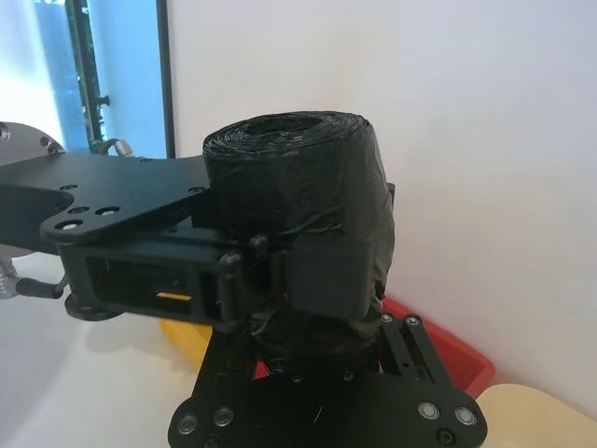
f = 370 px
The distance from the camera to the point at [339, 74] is 454 mm.
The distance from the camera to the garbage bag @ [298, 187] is 92 mm.
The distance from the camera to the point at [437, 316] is 434 mm.
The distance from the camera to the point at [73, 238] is 88 mm.
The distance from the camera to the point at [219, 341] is 141 mm.
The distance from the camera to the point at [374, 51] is 411 mm.
